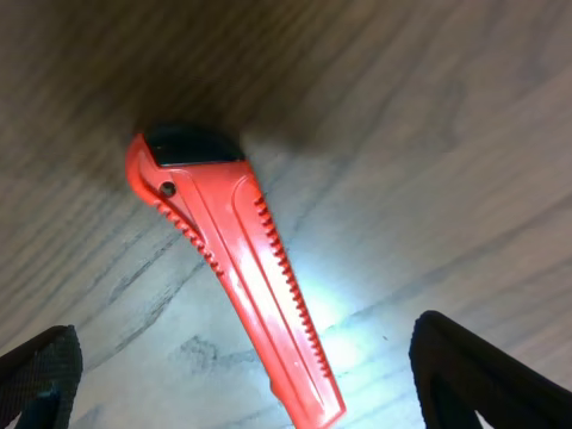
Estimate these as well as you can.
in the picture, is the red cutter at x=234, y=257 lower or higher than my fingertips In the picture, the red cutter at x=234, y=257 appears higher than the fingertips.
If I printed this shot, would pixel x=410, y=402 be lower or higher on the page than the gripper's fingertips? In the shot, pixel x=410, y=402 appears lower than the gripper's fingertips.
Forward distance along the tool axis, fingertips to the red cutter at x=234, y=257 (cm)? 4.2 centimeters along the approach axis.
